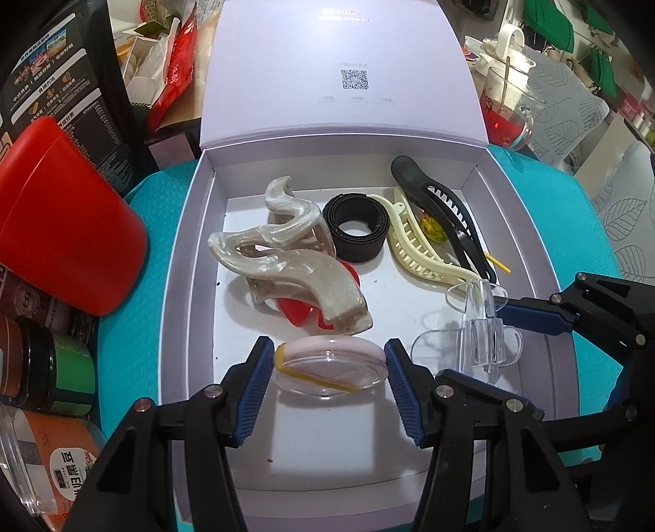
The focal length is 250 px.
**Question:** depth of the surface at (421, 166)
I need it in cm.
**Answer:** 17.7 cm

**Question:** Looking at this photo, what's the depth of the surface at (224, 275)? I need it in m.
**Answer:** 0.164 m

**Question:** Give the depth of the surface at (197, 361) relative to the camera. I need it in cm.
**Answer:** 12.1 cm

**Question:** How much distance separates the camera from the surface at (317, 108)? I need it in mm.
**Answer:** 142 mm

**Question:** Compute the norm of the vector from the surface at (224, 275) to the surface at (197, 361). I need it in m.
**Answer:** 0.065 m

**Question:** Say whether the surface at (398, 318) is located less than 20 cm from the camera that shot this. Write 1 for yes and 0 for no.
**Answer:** 1

